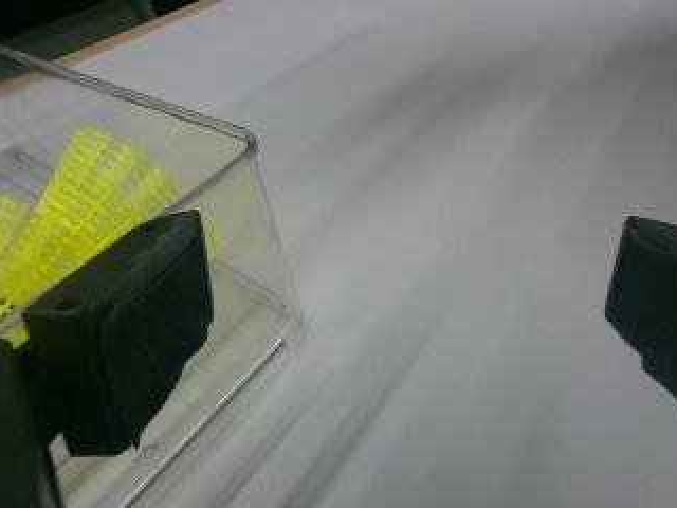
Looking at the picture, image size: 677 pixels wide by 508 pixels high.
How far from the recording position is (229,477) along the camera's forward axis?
139 mm

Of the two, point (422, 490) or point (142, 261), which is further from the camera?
point (422, 490)

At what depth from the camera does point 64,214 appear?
0.153 meters

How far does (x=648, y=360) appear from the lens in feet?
0.256

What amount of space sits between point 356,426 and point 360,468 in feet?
0.043

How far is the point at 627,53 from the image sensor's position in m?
0.298

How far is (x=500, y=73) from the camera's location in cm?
30.2

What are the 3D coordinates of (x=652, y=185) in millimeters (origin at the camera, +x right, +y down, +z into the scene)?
(146, -32, 202)

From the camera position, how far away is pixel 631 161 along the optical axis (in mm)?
215

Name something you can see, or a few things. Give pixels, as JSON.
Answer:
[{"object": "mesh skirts", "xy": [87, 200]}]

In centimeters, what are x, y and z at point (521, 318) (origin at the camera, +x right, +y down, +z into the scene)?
(6.7, 2.4, 16.2)

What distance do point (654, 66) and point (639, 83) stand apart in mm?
29

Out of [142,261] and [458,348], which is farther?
[458,348]

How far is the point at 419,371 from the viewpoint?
0.154 m

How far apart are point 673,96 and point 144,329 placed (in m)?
0.307

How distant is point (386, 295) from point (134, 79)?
0.306m

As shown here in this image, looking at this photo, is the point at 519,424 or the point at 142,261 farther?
the point at 519,424

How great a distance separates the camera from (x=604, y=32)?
32.7cm
